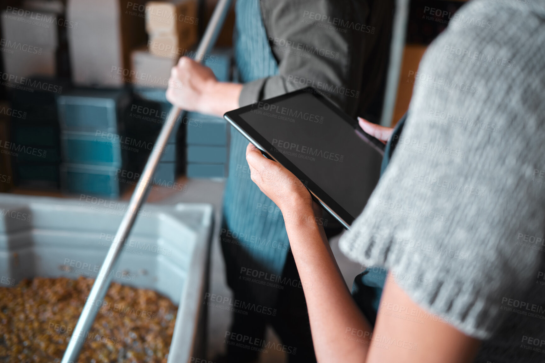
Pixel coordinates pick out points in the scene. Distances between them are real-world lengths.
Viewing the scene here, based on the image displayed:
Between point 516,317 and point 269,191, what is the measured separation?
0.26m

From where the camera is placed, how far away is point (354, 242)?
27 centimetres

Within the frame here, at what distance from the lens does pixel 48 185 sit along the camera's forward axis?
1905mm

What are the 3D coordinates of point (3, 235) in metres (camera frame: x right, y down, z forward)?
(-0.63, 0.13, 0.93)

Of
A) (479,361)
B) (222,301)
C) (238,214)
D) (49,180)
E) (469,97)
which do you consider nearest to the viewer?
(469,97)

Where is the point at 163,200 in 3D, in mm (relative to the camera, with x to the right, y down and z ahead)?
(-550, 98, 1983)

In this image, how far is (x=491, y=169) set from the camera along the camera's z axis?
0.22m

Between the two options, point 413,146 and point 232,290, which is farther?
point 232,290

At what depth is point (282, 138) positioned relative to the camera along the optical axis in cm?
50

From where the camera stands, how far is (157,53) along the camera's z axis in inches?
73.9

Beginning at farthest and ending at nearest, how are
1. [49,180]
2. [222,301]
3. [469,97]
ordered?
1. [49,180]
2. [222,301]
3. [469,97]

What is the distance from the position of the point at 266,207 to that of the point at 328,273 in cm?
35

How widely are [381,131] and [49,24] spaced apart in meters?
1.77

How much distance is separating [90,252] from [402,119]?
0.88m

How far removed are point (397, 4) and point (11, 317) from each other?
2.01 metres

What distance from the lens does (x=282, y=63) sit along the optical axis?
2.23 ft

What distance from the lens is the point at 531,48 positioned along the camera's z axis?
23 cm

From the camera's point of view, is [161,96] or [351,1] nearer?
[351,1]

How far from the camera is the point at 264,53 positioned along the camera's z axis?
727 millimetres

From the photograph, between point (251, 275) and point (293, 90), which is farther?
point (251, 275)

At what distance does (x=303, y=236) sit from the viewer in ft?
1.32

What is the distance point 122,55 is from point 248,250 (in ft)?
4.57

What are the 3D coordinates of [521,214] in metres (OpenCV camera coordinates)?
(0.14, 0.02, 0.23)
